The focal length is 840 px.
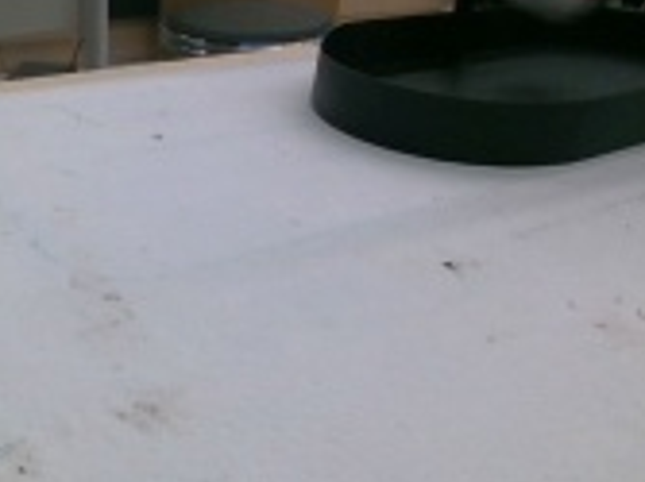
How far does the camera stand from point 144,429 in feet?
0.663

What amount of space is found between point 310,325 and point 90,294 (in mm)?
67

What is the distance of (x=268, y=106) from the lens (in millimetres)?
435

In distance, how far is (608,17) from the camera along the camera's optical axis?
59.7cm

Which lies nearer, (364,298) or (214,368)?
(214,368)

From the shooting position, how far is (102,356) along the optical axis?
0.740 ft

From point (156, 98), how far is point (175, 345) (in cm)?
22.3

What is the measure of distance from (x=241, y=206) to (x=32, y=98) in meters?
0.158

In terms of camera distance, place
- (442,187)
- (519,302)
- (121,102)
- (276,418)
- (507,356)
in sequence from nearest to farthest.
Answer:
(276,418) < (507,356) < (519,302) < (442,187) < (121,102)

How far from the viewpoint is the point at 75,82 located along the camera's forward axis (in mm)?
443

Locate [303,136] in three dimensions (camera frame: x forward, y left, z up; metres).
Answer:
(0.396, 0.010, 0.049)

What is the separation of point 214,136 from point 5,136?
96 millimetres

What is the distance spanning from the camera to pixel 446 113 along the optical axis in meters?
0.376

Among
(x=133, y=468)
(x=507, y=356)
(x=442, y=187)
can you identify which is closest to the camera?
(x=133, y=468)

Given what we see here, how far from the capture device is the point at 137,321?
0.797 feet

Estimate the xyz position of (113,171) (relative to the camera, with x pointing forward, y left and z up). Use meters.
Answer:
(0.338, 0.087, 0.028)

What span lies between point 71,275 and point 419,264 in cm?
11.7

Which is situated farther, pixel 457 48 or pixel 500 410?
pixel 457 48

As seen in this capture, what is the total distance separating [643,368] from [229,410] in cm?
11.8

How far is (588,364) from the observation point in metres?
0.251

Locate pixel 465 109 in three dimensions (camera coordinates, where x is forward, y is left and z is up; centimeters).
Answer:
(37.4, -6.0, 5.7)

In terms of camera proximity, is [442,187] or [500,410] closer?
[500,410]

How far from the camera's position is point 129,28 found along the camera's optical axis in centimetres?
249.4
